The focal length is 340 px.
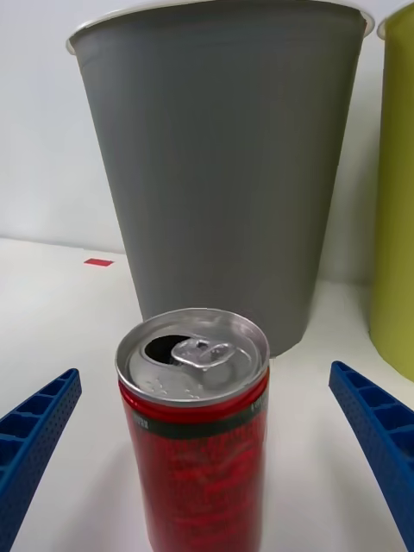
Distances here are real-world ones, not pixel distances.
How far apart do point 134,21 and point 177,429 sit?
0.182m

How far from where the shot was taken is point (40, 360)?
0.934 ft

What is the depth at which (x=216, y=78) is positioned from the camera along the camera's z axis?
0.552 ft

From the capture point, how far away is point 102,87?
19.3 cm

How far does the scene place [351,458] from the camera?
7.44 inches

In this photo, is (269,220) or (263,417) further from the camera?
(269,220)

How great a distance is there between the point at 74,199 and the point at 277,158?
42.1 centimetres

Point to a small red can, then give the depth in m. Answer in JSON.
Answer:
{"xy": [196, 431], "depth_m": 0.098}

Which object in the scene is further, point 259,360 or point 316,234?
point 316,234

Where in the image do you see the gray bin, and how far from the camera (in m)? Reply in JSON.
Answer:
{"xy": [224, 163], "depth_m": 0.191}

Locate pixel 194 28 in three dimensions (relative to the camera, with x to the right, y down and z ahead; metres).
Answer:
(-0.005, -0.116, 0.157)

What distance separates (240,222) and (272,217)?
0.021m

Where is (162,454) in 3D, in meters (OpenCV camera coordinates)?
(-0.013, 0.054, 0.103)

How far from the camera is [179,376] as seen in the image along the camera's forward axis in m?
0.104

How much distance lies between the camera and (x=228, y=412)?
97 mm

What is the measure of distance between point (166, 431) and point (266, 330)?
0.562 feet

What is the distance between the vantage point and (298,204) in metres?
0.217

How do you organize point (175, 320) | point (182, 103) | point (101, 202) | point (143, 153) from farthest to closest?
point (101, 202) → point (143, 153) → point (182, 103) → point (175, 320)

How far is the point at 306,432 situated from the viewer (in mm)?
207

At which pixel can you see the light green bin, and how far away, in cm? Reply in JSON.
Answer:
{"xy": [394, 191], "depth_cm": 21.8}
